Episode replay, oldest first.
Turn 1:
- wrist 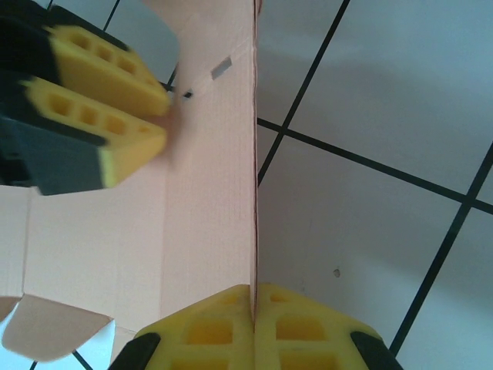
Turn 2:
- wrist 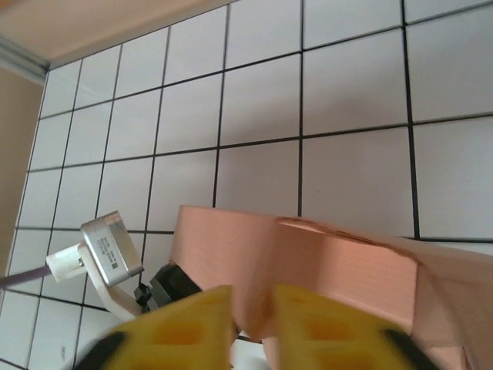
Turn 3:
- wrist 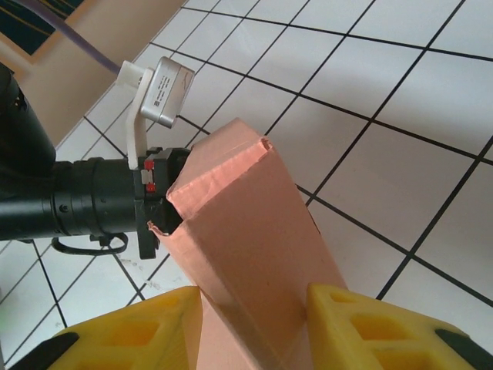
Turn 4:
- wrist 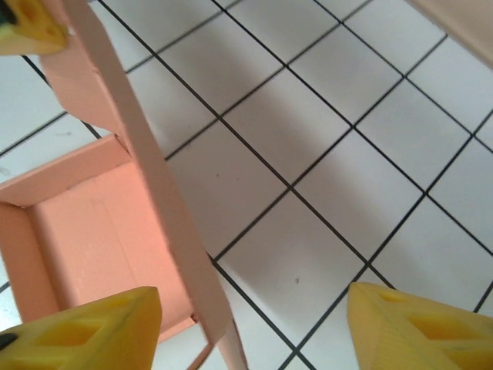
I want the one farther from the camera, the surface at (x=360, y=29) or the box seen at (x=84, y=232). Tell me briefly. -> The surface at (x=360, y=29).
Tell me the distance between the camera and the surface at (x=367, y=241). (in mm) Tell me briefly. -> I'd estimate 285 mm.
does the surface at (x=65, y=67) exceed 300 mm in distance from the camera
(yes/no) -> No
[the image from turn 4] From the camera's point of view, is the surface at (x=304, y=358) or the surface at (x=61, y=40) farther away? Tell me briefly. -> The surface at (x=304, y=358) is farther.
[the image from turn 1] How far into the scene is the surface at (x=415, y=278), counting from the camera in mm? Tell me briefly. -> Estimated at 142 mm.
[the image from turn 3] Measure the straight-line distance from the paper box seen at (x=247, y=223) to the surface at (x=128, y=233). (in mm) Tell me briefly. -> My estimate is 347 mm.
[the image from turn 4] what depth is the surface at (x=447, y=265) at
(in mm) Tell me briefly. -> That's 287 mm.
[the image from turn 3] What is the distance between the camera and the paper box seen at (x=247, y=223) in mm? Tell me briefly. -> About 88 mm.
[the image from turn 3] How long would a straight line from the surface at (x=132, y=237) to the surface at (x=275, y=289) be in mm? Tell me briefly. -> Close to 338 mm.
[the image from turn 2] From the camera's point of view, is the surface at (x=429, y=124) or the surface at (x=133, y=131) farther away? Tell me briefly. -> The surface at (x=133, y=131).
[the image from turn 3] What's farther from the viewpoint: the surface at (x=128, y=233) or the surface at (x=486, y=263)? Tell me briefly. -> The farther one is the surface at (x=128, y=233).
